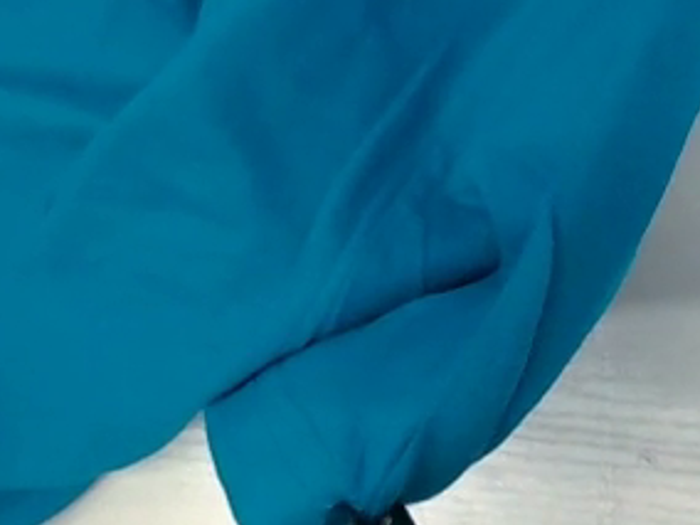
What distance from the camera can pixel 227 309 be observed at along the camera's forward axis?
0.28 m

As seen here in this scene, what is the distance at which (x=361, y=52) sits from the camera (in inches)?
9.60

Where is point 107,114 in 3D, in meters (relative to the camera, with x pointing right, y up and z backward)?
(-0.070, 0.042, -0.291)

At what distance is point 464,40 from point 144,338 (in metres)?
0.13

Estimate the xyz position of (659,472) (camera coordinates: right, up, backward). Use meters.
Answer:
(0.078, -0.053, -0.237)

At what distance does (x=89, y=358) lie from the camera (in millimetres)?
304

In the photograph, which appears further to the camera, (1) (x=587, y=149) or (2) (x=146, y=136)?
(2) (x=146, y=136)

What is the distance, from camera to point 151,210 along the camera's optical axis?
28.0cm

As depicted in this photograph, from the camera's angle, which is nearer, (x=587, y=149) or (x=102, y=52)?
(x=587, y=149)

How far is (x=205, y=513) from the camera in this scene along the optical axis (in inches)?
11.85

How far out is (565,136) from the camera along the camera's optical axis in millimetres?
208

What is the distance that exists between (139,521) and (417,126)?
163mm

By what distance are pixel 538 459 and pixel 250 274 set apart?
92 millimetres

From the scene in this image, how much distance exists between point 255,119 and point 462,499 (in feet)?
0.38

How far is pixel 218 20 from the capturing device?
0.25m

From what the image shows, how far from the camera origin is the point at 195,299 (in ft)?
0.92

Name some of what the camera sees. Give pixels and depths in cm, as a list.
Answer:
- t-shirt [72, 151]: 30.0 cm

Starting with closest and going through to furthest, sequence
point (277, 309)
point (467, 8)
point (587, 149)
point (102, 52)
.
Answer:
point (587, 149)
point (467, 8)
point (277, 309)
point (102, 52)
